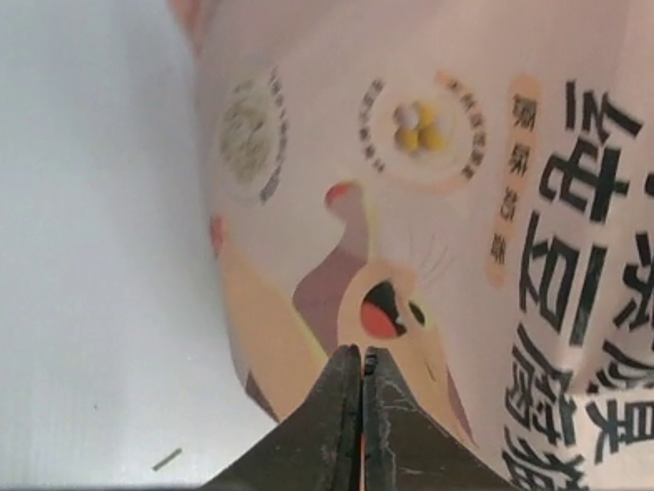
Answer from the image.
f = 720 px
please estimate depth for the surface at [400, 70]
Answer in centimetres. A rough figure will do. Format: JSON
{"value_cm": 20}
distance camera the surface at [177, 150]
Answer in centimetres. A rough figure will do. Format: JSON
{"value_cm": 35}
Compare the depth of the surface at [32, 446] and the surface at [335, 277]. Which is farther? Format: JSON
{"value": "surface at [32, 446]"}
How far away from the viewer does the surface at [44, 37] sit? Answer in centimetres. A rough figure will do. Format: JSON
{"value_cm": 34}
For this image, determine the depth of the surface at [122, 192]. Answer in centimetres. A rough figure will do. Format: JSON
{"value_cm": 35}
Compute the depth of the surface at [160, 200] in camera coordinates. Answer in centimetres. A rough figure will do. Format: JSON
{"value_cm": 35}
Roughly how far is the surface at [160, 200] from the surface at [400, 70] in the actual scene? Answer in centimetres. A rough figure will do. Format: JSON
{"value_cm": 19}
